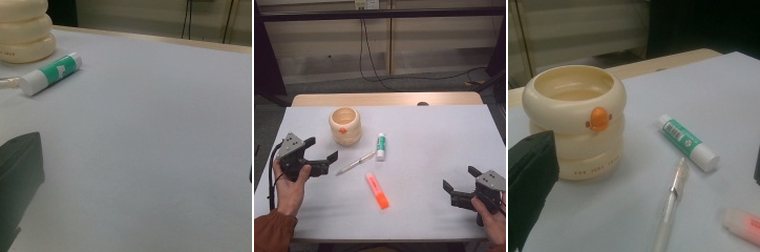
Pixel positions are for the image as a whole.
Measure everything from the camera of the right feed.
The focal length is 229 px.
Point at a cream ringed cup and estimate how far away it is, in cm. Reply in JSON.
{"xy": [575, 121], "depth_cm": 19.9}
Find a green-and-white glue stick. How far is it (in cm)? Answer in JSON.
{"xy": [687, 143], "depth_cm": 28.4}
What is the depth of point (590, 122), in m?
0.20
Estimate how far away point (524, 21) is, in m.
1.26
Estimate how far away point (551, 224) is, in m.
0.21
